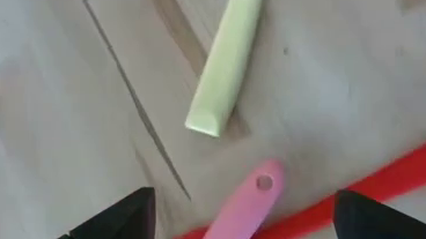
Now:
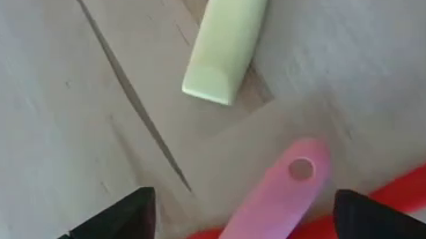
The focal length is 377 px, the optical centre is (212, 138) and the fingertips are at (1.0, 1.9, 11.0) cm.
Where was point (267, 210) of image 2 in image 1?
[240, 213]
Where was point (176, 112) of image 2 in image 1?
[180, 140]
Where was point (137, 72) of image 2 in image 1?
[153, 110]
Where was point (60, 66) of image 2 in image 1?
[98, 104]
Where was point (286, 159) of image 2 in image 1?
[254, 175]
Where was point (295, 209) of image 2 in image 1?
[260, 212]
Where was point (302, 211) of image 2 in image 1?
[265, 214]
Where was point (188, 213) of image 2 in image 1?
[185, 214]
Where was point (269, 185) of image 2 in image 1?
[242, 194]
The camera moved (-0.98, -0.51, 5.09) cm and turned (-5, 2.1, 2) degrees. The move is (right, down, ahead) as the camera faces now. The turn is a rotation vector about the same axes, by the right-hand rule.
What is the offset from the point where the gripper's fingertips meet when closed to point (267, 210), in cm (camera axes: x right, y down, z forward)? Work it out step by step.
In image 1: (240, 213)
Lens distortion: small
Without the rotation = (240, 213) rotated by (5, -2.1, -2) degrees = (228, 178)
Shift in x = 228 − 267 = -39 px
Pixels from centre = 228 − 212 = 16 px
Depth = (focal length × move right − pixels from centre × move ahead) ÷ shift = (377 × (-0.98) − 16 × 5.09) ÷ (-39) = (-369.46 − 81.44) ÷ (-39) = -450.9 ÷ (-39) = 11.6 cm
Right of the camera = (x − centre x) × depth ÷ focal length = (267 − 212) × 11.6 ÷ 377 = 1.7 cm
Down from the camera = (y − centre y) × depth ÷ focal length = (210 − 138) × 11.6 ÷ 377 = 2.2 cm
From the fingertips = (right, down, depth) − fingertips = (1.7, 2.2, 11.6) − (1.0, 1.9, 11.0) = (0.7, 0.3, 0.6) cm
Between the fingers? yes
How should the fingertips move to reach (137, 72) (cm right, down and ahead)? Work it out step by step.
In image 1: (153, 110)
Lens distortion: small
Without the rotation = (153, 110) rotated by (5, -2.1, -2) degrees = (137, 79)
Shift in y = 79 − 72 = 7 px, too small to triangulate
Depth ≈ 14.2 cm
Right of the camera = (x − centre x) × depth ÷ focal length = (137 − 212) × 14.2 ÷ 377 = -2.8 cm
Down from the camera = (y − centre y) × depth ÷ focal length = (72 − 138) × 14.2 ÷ 377 = -2.5 cm
From the fingertips = (right, down, depth) − fingertips = (-2.8, -2.5, 14.2) − (1.0, 1.9, 11.0) = (-3.8, -4.4, 3.2) cm
Between the fingers? no
